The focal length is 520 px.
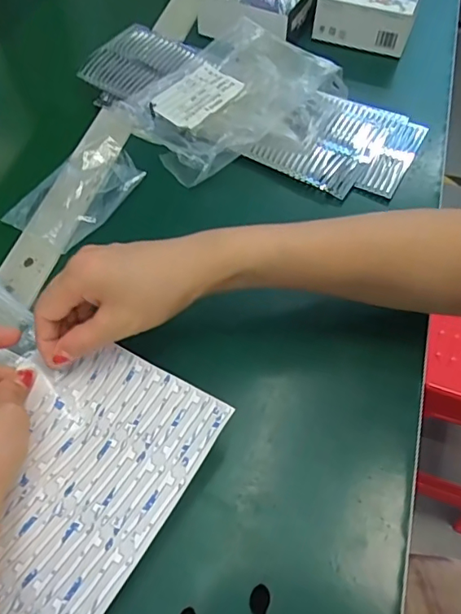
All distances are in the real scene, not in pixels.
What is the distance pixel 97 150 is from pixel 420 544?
100.9 cm

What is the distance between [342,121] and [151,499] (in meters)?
0.430

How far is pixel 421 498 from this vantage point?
0.998 m

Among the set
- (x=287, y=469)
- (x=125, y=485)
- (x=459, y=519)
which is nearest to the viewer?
(x=125, y=485)

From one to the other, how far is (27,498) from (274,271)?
8.12 inches

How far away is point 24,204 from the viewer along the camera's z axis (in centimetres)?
46.3

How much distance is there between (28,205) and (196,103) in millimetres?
186

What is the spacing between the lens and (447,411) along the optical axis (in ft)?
2.453

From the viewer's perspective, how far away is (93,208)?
0.450 metres

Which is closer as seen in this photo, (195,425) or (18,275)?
(195,425)

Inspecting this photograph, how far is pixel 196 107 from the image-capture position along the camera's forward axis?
19.90 inches

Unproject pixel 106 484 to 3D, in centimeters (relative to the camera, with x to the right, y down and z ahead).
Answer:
(-7.4, 10.6, 30.6)

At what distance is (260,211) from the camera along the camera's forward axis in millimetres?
475

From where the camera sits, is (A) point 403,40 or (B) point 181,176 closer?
(B) point 181,176

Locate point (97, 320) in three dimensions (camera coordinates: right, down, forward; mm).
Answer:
(-83, 9, 323)

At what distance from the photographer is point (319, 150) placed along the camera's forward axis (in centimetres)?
49.5

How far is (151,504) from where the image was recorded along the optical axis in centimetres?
29.0

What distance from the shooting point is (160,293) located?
321 millimetres

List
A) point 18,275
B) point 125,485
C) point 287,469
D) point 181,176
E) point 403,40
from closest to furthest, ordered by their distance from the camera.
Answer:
1. point 125,485
2. point 287,469
3. point 18,275
4. point 181,176
5. point 403,40

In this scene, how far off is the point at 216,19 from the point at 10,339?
44.0cm

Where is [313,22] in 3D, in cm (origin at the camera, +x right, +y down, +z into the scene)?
(9.3, -32.0, 60.0)

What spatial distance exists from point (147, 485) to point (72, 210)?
266 mm

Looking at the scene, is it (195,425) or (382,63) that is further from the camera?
(382,63)
